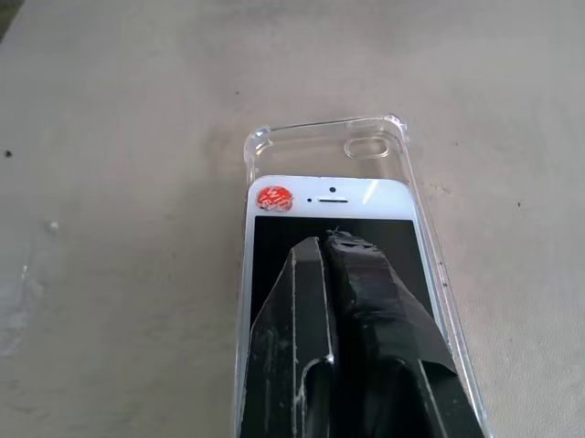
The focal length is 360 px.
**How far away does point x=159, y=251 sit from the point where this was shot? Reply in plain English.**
Point x=159, y=251 is at a depth of 126 mm.

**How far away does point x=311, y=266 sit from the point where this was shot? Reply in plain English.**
Point x=311, y=266 is at a depth of 73 mm.

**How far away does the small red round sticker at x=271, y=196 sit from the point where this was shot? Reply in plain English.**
The small red round sticker at x=271, y=196 is at a depth of 123 mm.

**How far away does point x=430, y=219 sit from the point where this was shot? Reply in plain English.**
Point x=430, y=219 is at a depth of 129 mm.

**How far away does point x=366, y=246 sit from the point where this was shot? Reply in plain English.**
Point x=366, y=246 is at a depth of 82 mm.

